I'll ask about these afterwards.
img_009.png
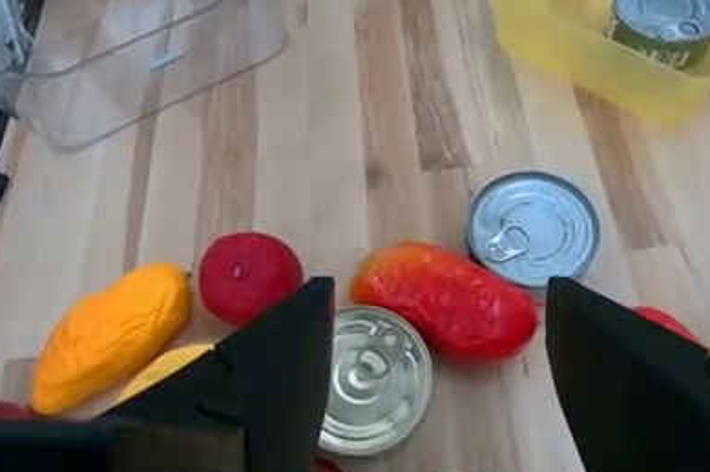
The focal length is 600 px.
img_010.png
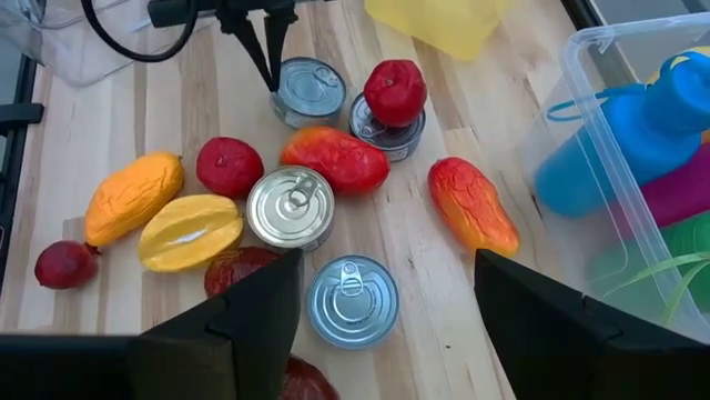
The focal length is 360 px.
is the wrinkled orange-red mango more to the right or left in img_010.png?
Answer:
Right.
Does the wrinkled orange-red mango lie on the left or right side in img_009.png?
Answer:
Left.
